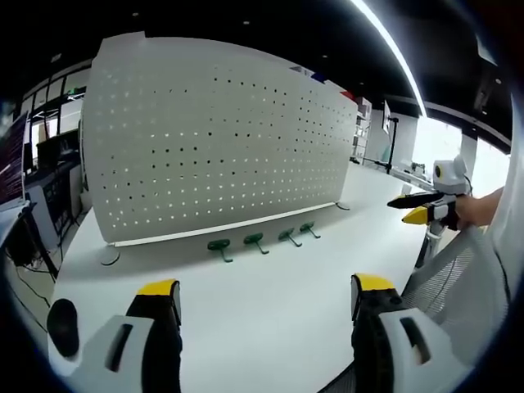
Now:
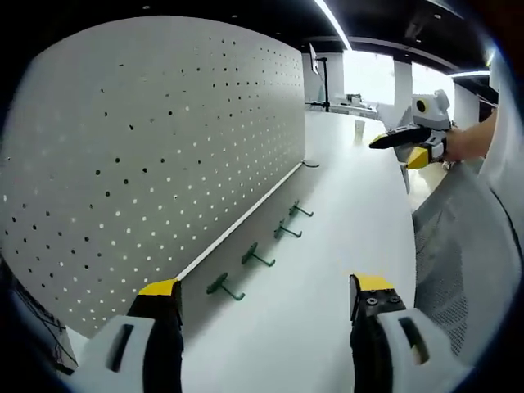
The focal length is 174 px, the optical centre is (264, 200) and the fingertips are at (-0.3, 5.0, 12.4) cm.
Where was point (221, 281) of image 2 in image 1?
[222, 245]
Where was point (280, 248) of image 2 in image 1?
[278, 247]
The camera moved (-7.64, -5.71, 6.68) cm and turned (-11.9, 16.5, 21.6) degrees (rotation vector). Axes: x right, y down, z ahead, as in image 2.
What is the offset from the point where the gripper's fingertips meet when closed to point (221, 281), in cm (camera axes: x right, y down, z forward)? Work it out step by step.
In image 1: (222, 245)
Lens distortion: too large to triangulate
Depth by eye ≈ 23.4 cm
Right of the camera ≈ -6.5 cm
Down from the camera ≈ 12.2 cm
Offset = (right, down, depth) - fingertips = (-6.5, 12.2, 23.4) - (-0.3, 5.0, 12.4) = (-6.2, 7.2, 11.0) cm
Would closing now pinch that exact spot? no
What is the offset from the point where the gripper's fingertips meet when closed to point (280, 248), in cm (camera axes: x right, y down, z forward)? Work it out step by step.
In image 1: (278, 247)
Lens distortion: small
Corrected for the turn = (278, 247) rotated by (11.9, -16.5, -21.6) degrees = (238, 212)
Parallax in x = 238 - 280 = -42 px
Pixels from centre = 238 - 264 = -26 px
Depth = (focal length · move right - pixels from centre · move ahead) / parallax = (174 · (-7.64) - (-26) · 6.68) / (-42) = (-1329.36 - (-173.68)) / (-42) = -1155.68 / (-42) = 27.5 cm
Right of the camera ≈ 2.6 cm
Down from the camera ≈ 7.9 cm
Offset = (right, down, depth) - fingertips = (2.6, 7.9, 27.5) - (-0.3, 5.0, 12.4) = (2.9, 2.9, 15.1) cm
Would closing now pinch that exact spot? no
